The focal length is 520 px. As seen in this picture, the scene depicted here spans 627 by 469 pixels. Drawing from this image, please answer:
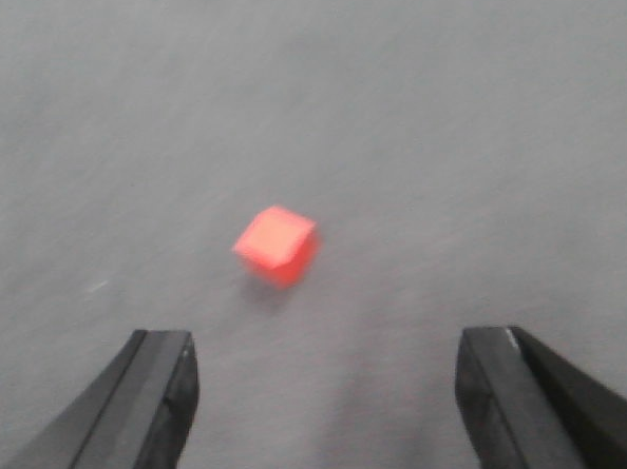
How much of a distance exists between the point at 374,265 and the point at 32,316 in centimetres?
24.2

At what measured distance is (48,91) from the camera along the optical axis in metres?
0.488

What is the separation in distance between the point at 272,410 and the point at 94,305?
150 mm

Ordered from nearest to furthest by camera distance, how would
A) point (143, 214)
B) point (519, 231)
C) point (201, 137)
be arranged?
1. point (519, 231)
2. point (143, 214)
3. point (201, 137)

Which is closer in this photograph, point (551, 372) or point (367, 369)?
point (551, 372)

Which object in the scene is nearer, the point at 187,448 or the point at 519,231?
the point at 187,448

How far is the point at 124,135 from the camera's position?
1.482ft

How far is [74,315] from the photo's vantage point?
0.370 m

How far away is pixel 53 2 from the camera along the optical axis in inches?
21.85

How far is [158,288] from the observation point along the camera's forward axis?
0.374 metres

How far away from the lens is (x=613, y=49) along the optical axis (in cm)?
44.1

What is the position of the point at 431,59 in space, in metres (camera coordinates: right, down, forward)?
(0.104, -0.155, 0.459)

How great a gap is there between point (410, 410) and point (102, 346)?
0.672 feet

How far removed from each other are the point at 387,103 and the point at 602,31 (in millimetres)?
202

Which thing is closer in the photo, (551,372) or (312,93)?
(551,372)

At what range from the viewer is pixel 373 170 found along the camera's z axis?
406 millimetres

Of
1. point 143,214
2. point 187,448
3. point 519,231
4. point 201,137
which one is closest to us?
point 187,448

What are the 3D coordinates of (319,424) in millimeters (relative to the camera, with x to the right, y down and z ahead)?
(4, 114, 317)

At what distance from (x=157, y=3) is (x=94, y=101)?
0.139 m

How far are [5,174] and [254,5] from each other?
0.279 meters

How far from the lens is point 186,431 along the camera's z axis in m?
0.118

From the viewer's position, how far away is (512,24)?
46.9cm

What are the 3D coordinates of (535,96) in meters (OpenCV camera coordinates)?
(0.182, -0.113, 0.425)
